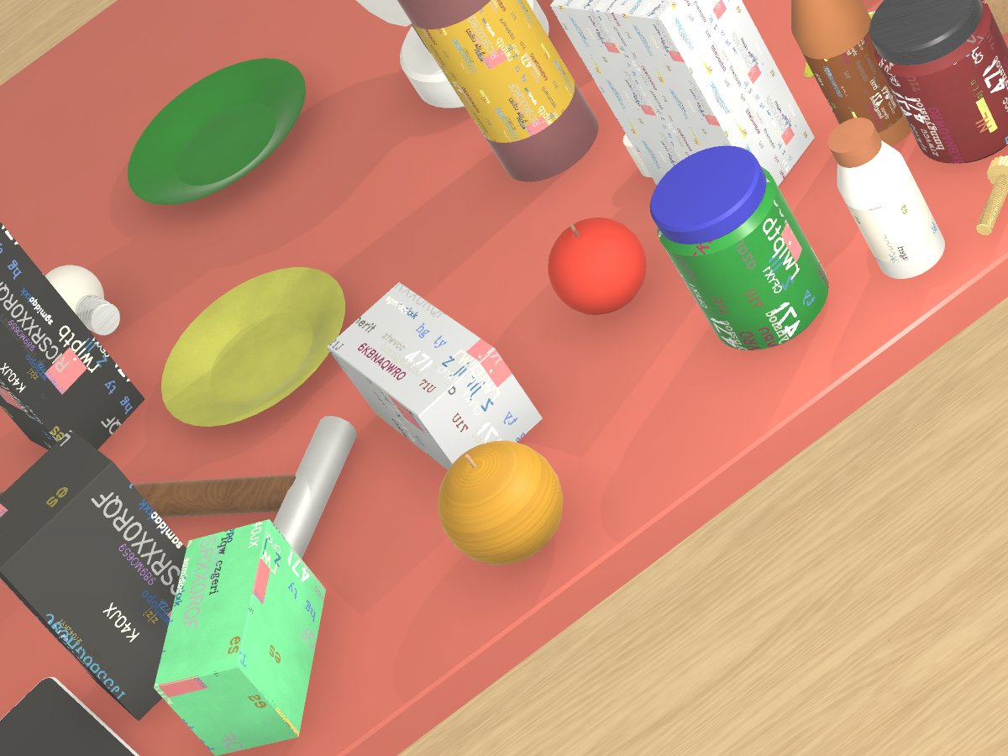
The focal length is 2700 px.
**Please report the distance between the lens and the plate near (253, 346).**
About 1.95 m.

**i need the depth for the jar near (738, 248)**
About 1.64 m from the camera.

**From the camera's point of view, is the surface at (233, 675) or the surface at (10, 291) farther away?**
It would be the surface at (10, 291).

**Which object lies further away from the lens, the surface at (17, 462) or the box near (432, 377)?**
The surface at (17, 462).

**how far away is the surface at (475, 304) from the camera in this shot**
The surface at (475, 304) sits about 1.87 m away.

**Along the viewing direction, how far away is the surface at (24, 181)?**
2.27 m from the camera.

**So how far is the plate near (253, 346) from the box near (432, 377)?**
Estimated: 0.27 m.

